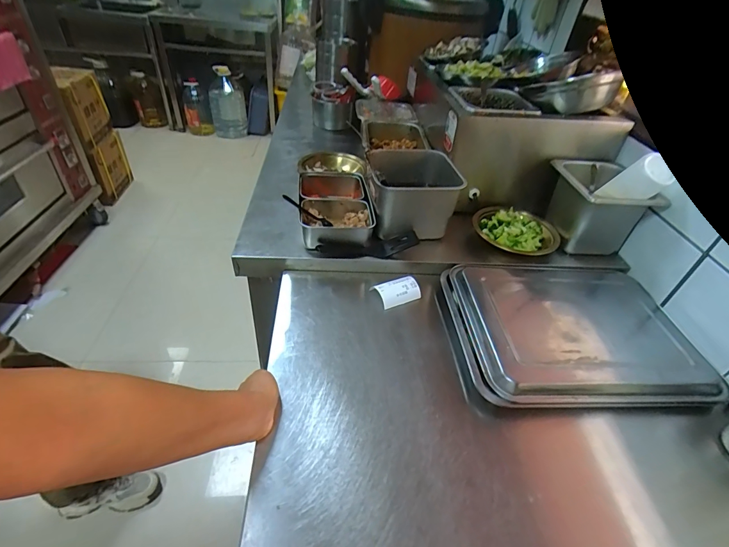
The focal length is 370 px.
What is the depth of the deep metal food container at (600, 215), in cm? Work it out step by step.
Edges: (547, 206), (670, 205)
Actual span ≈ 25.7 cm
Span in pixels = √((670 − 547)² + (206 − 205)²) = 123 px
Depth = focal length × actual span / span in pixels = 370 × 25.7 / 123 = 77.3 cm
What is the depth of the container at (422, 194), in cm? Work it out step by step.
Edges: (368, 185), (466, 185)
Actual span ≈ 20.7 cm
Span in pixels = 466 − 368 = 98 px
Depth = focal length × actual span / span in pixels = 370 × 20.7 / 98 = 78.2 cm
